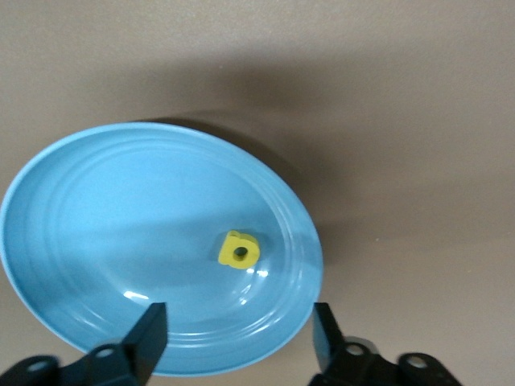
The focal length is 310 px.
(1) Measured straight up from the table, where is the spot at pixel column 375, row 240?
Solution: Approx. 0 inches
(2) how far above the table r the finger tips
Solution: Approx. 2 inches
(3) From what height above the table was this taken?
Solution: Approx. 7 inches
